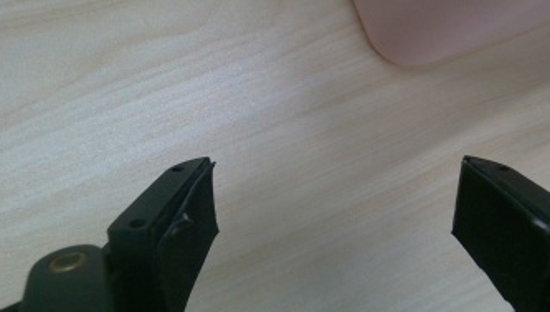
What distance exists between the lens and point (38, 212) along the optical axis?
138 mm

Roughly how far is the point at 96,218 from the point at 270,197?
6.7 cm

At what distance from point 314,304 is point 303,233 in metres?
0.031

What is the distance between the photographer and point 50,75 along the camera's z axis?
0.467 ft

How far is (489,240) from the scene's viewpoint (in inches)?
3.27

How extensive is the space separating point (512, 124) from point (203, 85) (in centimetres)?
15.1

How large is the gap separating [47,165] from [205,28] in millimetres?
81

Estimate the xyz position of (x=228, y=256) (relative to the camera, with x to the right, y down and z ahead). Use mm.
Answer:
(-18, 41, 147)

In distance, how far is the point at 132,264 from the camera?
0.069 meters

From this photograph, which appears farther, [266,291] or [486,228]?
[266,291]

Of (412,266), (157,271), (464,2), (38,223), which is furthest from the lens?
(412,266)

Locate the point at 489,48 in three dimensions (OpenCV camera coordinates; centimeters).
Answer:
(10.8, -5.4, 17.2)

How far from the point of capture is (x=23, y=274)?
13.6 centimetres

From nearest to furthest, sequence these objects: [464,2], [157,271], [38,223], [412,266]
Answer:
[157,271] → [464,2] → [38,223] → [412,266]

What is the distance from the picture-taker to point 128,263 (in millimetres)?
69

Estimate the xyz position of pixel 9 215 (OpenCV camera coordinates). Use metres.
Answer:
(-0.097, 0.022, 0.137)

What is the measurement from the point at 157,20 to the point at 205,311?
0.119m

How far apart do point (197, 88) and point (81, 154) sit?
0.051 meters

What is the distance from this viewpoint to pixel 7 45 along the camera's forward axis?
14.1cm

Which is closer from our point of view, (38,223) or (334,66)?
(38,223)

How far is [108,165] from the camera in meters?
0.143

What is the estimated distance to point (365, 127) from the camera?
0.523 feet
